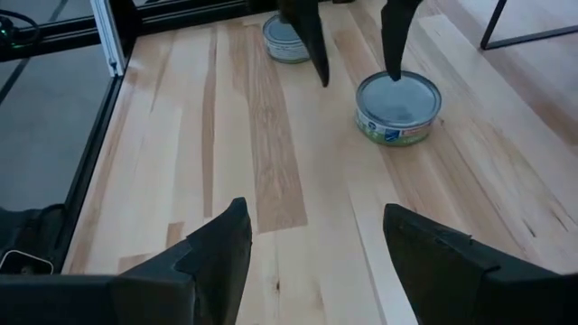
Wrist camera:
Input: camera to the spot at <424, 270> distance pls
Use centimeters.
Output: 8.1 cm.
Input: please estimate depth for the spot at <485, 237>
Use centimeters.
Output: The camera is 24.3 cm from the spot at <485, 237>.
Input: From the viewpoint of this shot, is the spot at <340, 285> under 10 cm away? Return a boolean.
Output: false
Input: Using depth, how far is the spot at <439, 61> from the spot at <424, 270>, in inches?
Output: Best guess: 14.8 in.
